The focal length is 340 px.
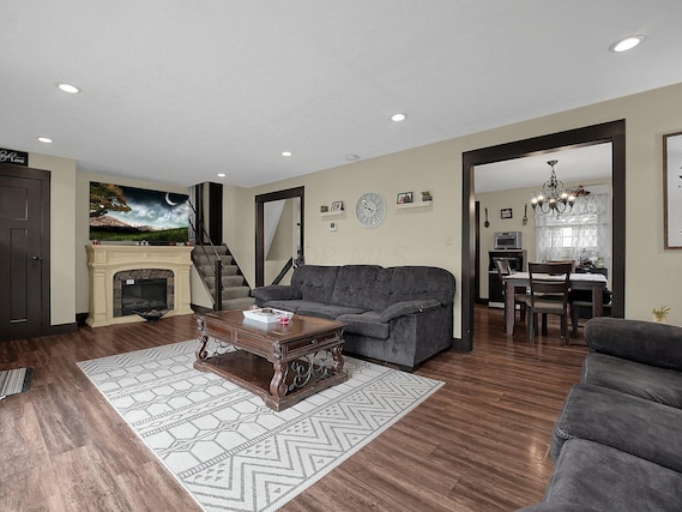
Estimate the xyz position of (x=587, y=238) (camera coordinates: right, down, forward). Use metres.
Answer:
(5.00, -0.36, 7.02)

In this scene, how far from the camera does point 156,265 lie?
234 inches

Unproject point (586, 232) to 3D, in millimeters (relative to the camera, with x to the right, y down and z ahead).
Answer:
(4987, -488, 7033)

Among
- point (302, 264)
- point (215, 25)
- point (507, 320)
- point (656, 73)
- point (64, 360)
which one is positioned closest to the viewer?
point (215, 25)

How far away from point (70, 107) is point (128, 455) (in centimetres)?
315

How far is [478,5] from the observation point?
1.93 meters

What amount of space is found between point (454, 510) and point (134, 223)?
21.3ft

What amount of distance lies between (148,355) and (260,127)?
9.38 ft

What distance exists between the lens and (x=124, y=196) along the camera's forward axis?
19.6 feet

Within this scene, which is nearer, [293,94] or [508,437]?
[508,437]

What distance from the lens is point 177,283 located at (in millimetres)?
6188

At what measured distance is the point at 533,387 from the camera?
2.97 metres

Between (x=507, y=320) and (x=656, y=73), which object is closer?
(x=656, y=73)

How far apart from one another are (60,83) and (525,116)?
4.27 meters

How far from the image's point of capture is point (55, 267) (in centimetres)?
470

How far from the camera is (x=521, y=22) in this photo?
2081 millimetres

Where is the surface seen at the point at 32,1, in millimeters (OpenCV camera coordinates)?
(-1705, -1404, 1813)

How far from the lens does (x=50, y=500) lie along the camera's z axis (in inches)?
60.2

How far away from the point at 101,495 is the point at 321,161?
14.7ft

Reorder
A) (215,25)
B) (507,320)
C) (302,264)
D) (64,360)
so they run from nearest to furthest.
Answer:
(215,25), (64,360), (507,320), (302,264)

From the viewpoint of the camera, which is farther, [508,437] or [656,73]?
[656,73]

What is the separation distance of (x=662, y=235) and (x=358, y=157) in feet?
11.2

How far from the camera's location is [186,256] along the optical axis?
630 cm
